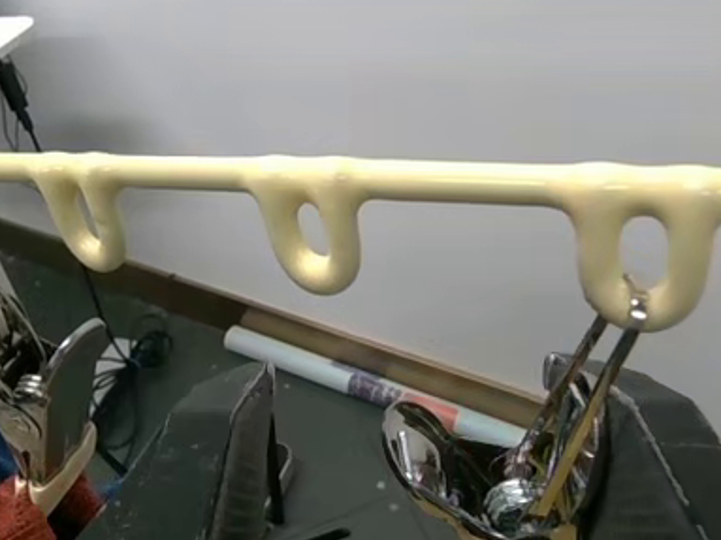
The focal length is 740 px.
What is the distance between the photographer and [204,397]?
0.086 meters

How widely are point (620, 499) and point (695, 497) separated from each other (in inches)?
0.53

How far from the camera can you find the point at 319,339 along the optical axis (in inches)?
48.91

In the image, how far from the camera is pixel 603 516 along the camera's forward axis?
3.23 inches

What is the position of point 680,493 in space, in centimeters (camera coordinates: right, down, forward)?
(3.0, 2.1, 6.7)

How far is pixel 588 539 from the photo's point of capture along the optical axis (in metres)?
0.086

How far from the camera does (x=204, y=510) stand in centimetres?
6.5

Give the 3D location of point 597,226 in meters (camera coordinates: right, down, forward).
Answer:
(0.027, -0.005, 0.084)

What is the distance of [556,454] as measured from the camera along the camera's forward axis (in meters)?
0.091

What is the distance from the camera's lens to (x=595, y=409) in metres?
0.087

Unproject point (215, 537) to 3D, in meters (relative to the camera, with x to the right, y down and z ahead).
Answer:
(-0.013, 0.024, 0.065)

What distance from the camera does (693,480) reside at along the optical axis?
0.224 ft

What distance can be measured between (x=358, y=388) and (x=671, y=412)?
3.653ft

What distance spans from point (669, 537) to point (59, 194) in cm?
10.5

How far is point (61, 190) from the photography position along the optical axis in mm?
123

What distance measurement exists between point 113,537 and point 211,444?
0.014 meters
